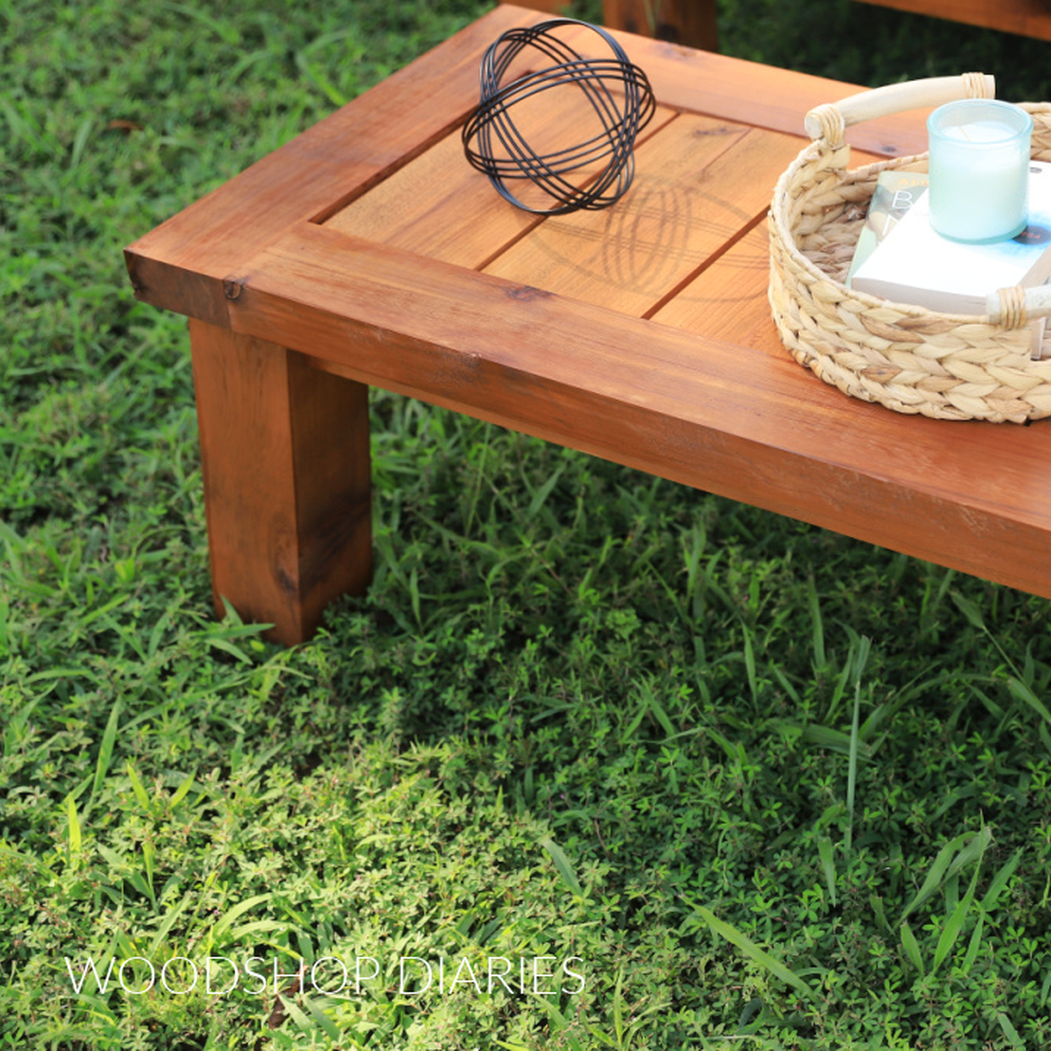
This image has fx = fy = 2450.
Looking through the camera, the wooden plank at (734,422) is about 180 cm away.
Side to side, the width of the black wire decorative sphere at (571,162) is about 16 cm.
The nearer to the camera, of the black wire decorative sphere at (571,162) and the white book at (984,263), is the white book.
A grasp on the glass candle holder at (978,171) requires a jaw opening of about 8 cm.
